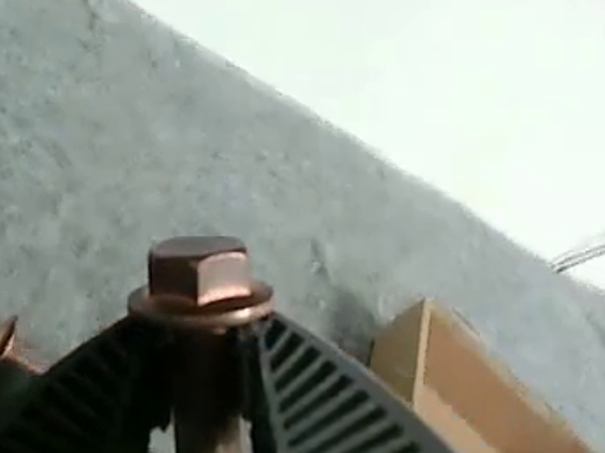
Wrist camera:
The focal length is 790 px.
**Question:** Let me know the depth of the copper bolt located at (x=200, y=282).
A: 2.5 centimeters
B: 5.5 centimeters
C: 26.4 centimeters
D: 12.0 centimeters
**Answer:** D

**Question:** i need the depth for the spot at (x=568, y=131)
A: 35.7 centimeters
B: 67.2 centimeters
**Answer:** B

**Question:** Please compare the spot at (x=242, y=189) and the spot at (x=311, y=351) and say which is nearer to the camera.
A: the spot at (x=311, y=351)
B: the spot at (x=242, y=189)
**Answer:** A

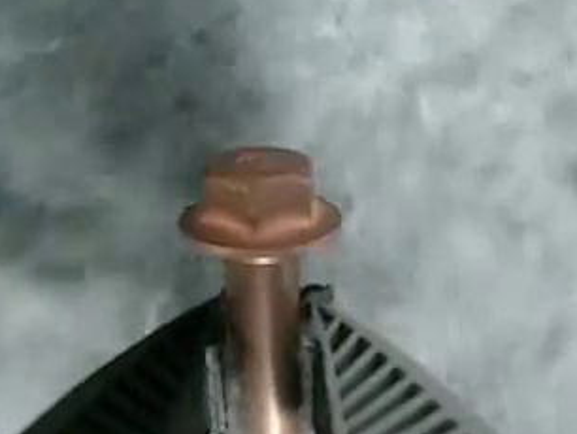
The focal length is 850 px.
**Question:** Let me know the depth of the copper bolt located at (x=266, y=372).
A: 12.0 centimeters
B: 20.6 centimeters
**Answer:** A

**Question:** i need the depth for the spot at (x=376, y=325)
A: 32.9 centimeters
B: 14.3 centimeters
C: 21.7 centimeters
D: 9.4 centimeters
**Answer:** B

**Question:** Please compare the spot at (x=108, y=66) and the spot at (x=517, y=365) and say which is nearer to the camera.
A: the spot at (x=108, y=66)
B: the spot at (x=517, y=365)
**Answer:** A

